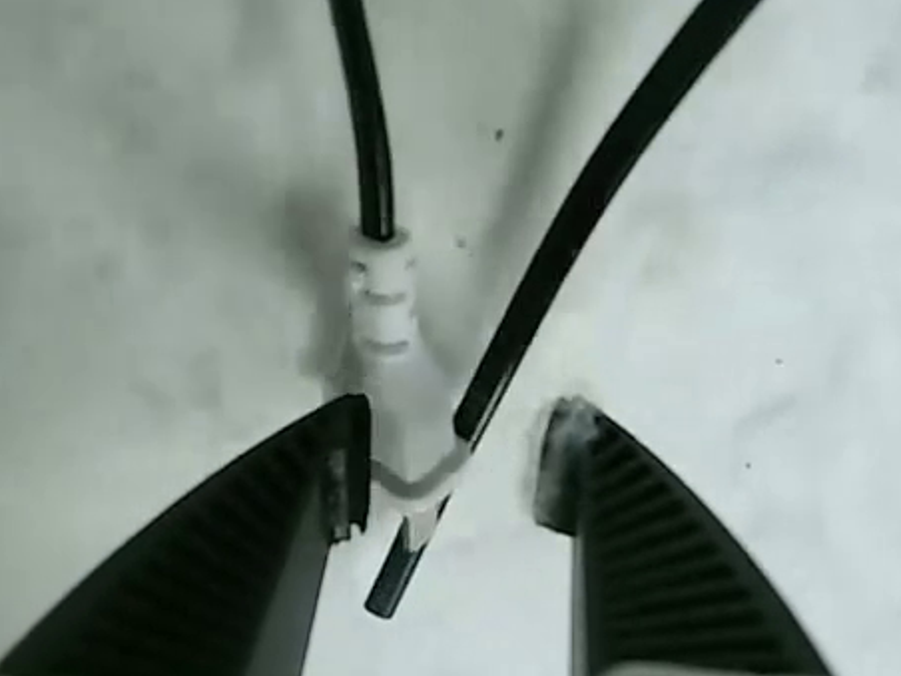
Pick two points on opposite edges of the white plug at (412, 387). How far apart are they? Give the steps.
True size ≈ 1.2 cm
Edge pixels: (368, 395), (446, 382)
Size in the image = sqrt((446 - 368)^2 + (395 - 382)^2) = 79 px
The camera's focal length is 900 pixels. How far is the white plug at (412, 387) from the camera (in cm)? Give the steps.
Distance from the camera = focal length * true size / size in the image = 900 * 1.2 / 79 = 13.7 cm
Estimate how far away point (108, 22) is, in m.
0.118
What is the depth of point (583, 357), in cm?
14.1
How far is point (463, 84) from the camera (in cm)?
11.9
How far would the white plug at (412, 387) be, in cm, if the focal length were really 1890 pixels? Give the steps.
Distance from the camera = focal length * true size / size in the image = 1890 * 1.2 / 79 = 28.7 cm
